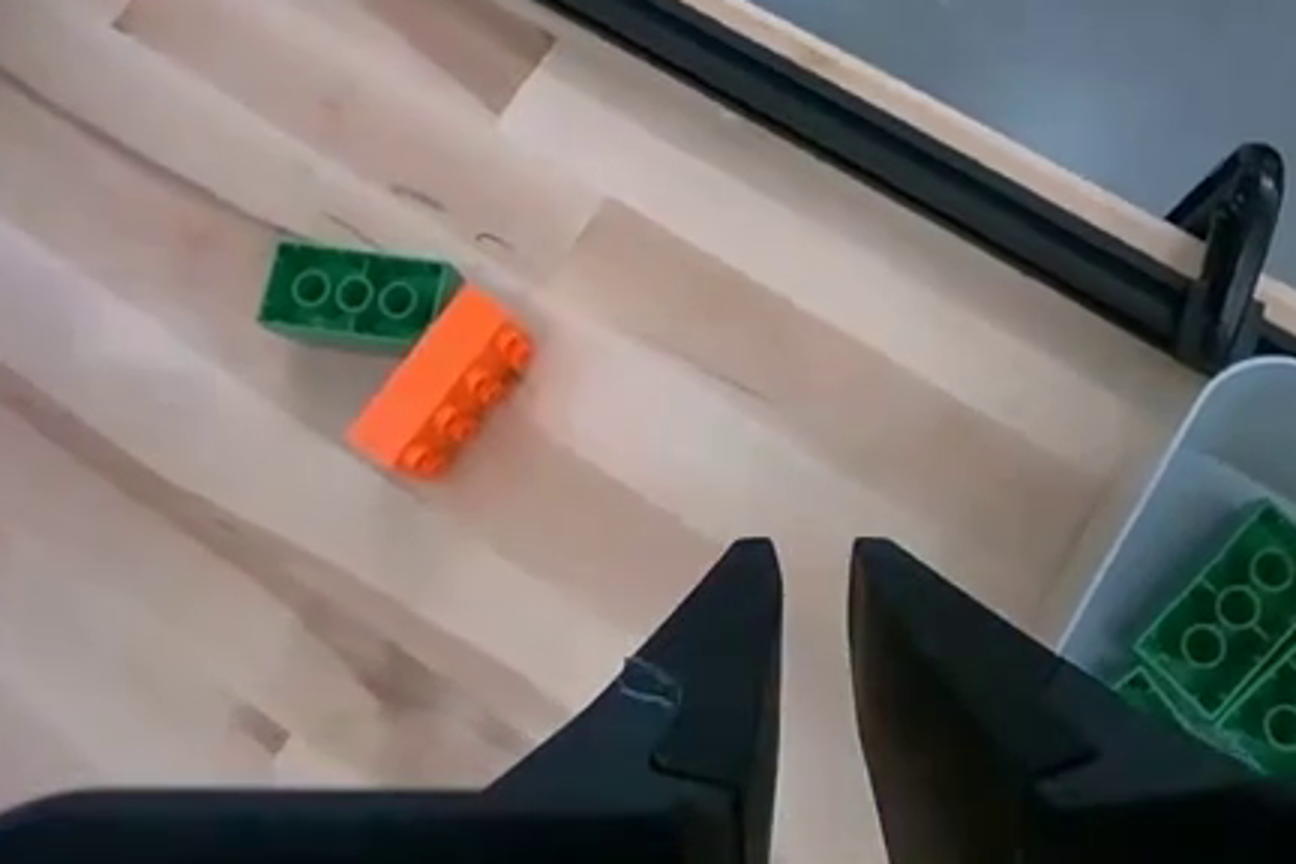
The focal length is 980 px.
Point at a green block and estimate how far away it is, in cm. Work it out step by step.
Location: (355, 298)
Endpoints: (268, 287), (438, 311)
Size in the image = sqrt((438 - 268)^2 + (311 - 287)^2) = 172 px
Real size ≈ 6.2 cm
Depth = focal length * real size / size in the image = 980 * 6.2 / 172 = 35.3 cm
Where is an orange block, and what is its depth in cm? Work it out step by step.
Location: (460, 370)
Endpoints: (385, 464), (505, 313)
Size in the image = sqrt((505 - 385)^2 + (464 - 313)^2) = 193 px
Real size ≈ 6.2 cm
Depth = focal length * real size / size in the image = 980 * 6.2 / 193 = 31.5 cm
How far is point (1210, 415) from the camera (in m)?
0.280
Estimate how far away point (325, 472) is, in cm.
34.9
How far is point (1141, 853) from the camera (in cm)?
4.7
